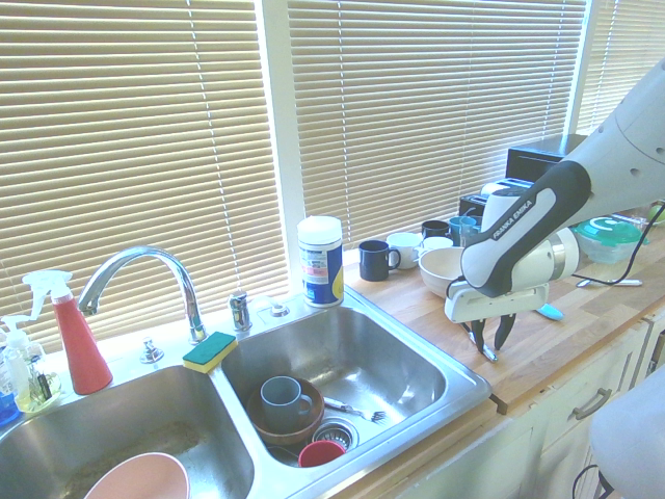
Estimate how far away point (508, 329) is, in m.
0.825
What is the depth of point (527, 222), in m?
0.524
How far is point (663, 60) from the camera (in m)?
0.400
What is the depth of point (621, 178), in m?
0.439
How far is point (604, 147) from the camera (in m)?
0.449
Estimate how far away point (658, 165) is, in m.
0.414
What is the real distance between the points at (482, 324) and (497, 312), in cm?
3.9
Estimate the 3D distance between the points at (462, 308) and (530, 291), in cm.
13.7
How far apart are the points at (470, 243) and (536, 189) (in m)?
0.148
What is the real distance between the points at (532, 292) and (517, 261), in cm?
26.9
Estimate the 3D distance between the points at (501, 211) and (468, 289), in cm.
16.0
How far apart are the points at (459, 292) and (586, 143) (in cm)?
35.2
